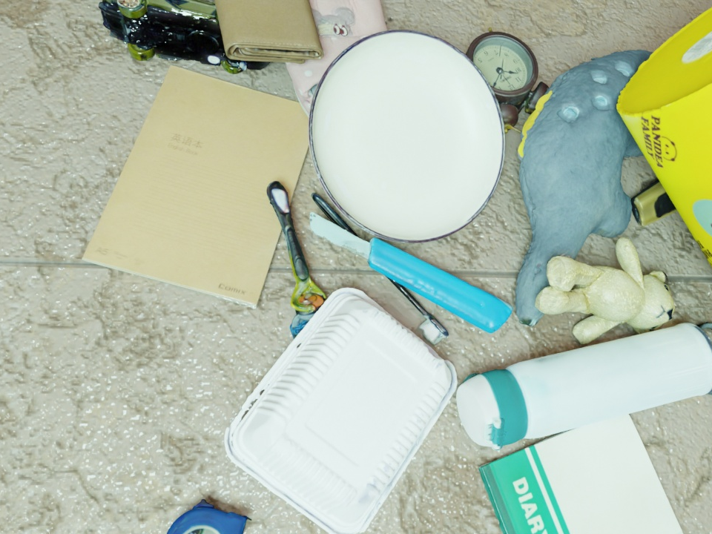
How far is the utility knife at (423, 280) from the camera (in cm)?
60.5
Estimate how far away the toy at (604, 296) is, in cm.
60.6
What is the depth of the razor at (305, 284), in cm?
59.1
